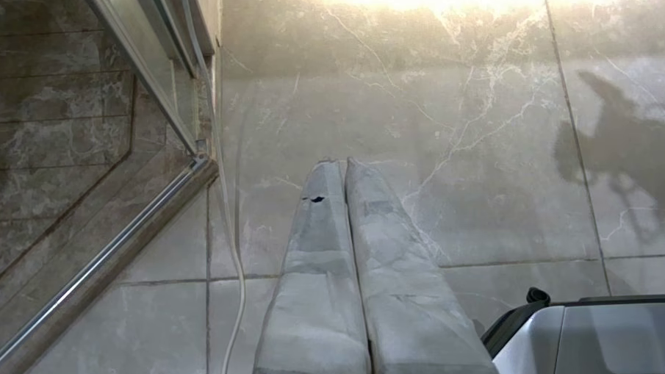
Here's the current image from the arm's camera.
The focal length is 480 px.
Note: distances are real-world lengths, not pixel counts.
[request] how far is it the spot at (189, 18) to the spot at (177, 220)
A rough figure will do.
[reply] 26 centimeters
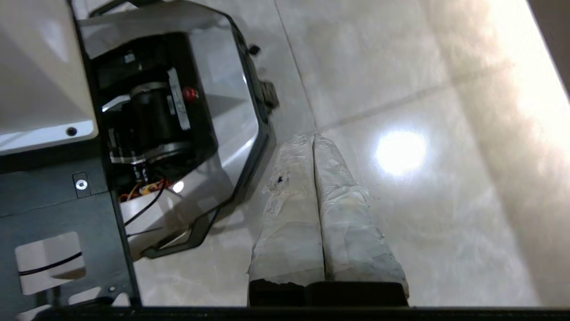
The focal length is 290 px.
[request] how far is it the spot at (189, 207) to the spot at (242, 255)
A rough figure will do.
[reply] 31 centimeters
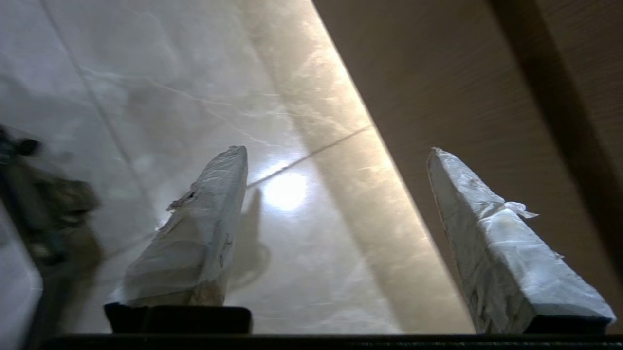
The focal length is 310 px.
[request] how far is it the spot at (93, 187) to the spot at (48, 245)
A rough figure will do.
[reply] 17 centimeters
